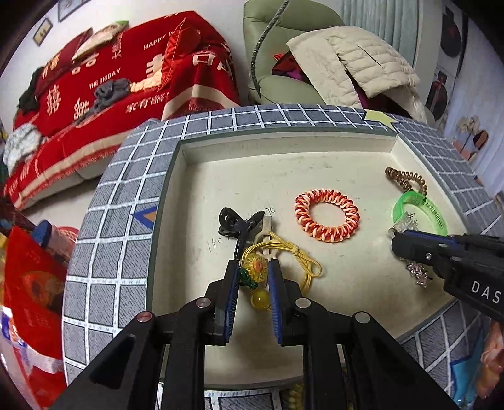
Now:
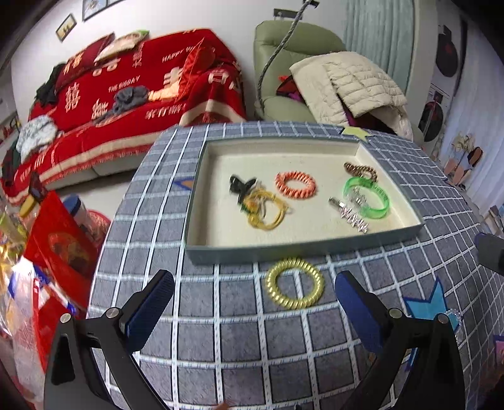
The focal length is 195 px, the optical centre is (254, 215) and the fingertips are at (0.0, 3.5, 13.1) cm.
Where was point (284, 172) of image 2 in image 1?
[308, 193]
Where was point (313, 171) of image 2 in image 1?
[346, 182]
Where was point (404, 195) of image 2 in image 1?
[458, 210]
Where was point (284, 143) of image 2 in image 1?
[298, 136]
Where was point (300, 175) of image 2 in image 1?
[333, 197]
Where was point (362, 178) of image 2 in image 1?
[412, 193]
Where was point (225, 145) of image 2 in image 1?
[209, 145]
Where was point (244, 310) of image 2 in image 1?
out of view
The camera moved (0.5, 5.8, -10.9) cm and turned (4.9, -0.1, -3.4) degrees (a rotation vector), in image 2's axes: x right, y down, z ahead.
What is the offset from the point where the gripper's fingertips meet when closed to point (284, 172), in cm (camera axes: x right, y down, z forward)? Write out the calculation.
Same point in image 1: (308, 193)
Lens distortion: small
Corrected for the turn = (308, 193) rotated by (-4.9, 0.1, 3.4) degrees = (309, 213)
Shift in y = 213 - 172 = 41 px
Pixels from centre = 213 - 215 = -2 px
Depth = (focal length × move down - pixels from centre × move ahead) / shift = (195 × 5.8 - (-2) × (-10.9)) / 41 = (1131 - 21.8) / 41 = 1109.2 / 41 = 27.1 cm
Right of the camera ≈ 4.3 cm
Down from the camera ≈ -6.1 cm
Offset = (right, down, depth) - fingertips = (4.3, -6.1, 27.1) - (0.0, 3.5, 13.1) = (4.3, -9.6, 14.0) cm
Between the fingers? no
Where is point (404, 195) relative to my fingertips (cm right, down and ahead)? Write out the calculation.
Same point in image 1: (458, 210)
Lens distortion: too large to triangulate
Estimated depth ≈ 22.4 cm
Right of the camera ≈ 22.3 cm
Down from the camera ≈ -3.0 cm
Offset = (right, down, depth) - fingertips = (22.3, -3.0, 22.4) - (0.0, 3.5, 13.1) = (22.3, -6.5, 9.3) cm
Between the fingers? no
